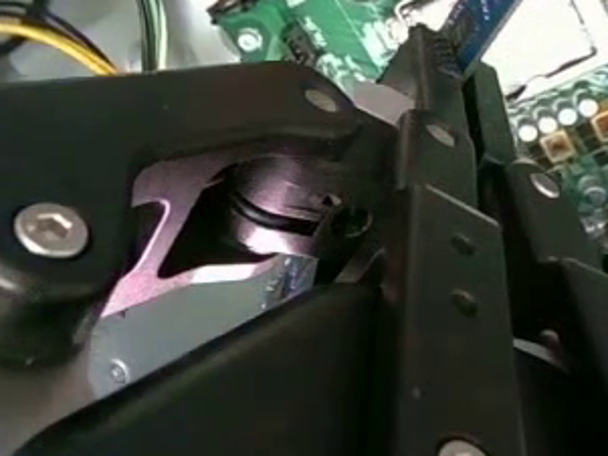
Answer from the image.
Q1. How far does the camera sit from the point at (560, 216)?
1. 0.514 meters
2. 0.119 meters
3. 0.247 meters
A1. 2

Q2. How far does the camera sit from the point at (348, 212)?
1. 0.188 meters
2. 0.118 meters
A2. 2

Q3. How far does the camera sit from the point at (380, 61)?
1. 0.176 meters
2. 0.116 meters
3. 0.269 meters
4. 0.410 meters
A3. 3

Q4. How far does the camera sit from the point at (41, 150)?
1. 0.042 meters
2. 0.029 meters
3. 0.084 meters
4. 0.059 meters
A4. 3

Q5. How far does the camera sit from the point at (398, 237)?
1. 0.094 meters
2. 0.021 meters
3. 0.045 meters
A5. 1

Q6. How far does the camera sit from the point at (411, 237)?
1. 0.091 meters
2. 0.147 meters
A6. 1

